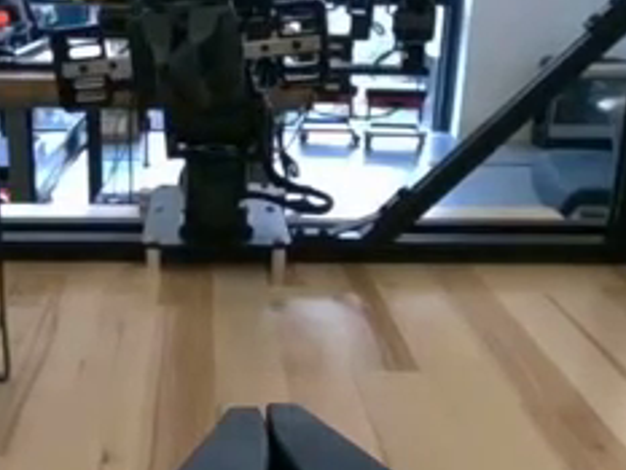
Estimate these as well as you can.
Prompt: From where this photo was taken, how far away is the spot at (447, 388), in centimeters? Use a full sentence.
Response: Seen from the camera, the spot at (447, 388) lies at a depth of 56.1 centimeters.

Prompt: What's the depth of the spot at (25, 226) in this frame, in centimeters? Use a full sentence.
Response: The spot at (25, 226) has a depth from the camera of 78.3 centimeters.

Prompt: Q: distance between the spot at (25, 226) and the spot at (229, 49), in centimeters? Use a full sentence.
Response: The Euclidean distance from the spot at (25, 226) to the spot at (229, 49) measures 32.3 centimeters.

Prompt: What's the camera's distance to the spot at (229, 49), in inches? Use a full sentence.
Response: The estimated depth of the spot at (229, 49) from the camera is 22.3 inches.

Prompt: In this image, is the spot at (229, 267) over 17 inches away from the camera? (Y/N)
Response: Y.

